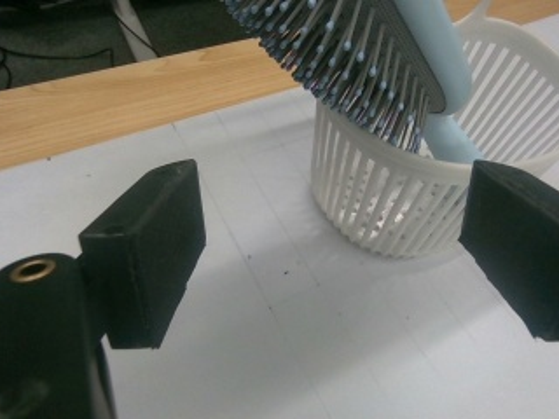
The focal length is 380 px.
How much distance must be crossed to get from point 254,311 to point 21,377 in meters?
0.155

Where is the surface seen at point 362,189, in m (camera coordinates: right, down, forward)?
(0.041, -0.010, 0.183)

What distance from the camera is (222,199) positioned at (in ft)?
0.790

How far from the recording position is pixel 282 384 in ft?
0.603

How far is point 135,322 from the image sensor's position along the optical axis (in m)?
0.079

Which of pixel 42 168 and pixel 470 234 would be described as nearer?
pixel 470 234

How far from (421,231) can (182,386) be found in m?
0.140

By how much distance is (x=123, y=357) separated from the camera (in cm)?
18.8

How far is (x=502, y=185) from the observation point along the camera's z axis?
0.087 m

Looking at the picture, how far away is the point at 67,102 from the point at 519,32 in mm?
316

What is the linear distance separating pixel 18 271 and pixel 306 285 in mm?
156

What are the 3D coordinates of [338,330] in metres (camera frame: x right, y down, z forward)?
(0.032, 0.065, 0.200)

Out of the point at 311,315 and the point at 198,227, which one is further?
the point at 311,315

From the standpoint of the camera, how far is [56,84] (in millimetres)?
314

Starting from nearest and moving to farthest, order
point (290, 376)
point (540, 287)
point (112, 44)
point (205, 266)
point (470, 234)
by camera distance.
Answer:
1. point (540, 287)
2. point (470, 234)
3. point (290, 376)
4. point (205, 266)
5. point (112, 44)

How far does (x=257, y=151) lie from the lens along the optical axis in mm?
265

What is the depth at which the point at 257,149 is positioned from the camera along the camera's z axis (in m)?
0.266

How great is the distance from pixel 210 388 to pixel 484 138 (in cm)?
22.3

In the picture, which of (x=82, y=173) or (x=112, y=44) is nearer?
(x=82, y=173)

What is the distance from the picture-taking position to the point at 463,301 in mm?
212

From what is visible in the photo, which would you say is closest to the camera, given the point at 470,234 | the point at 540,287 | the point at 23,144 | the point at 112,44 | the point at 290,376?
the point at 540,287

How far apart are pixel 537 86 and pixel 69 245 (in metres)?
0.278

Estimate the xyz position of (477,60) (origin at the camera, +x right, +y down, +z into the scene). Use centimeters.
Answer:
(12.2, -9.2, 22.1)
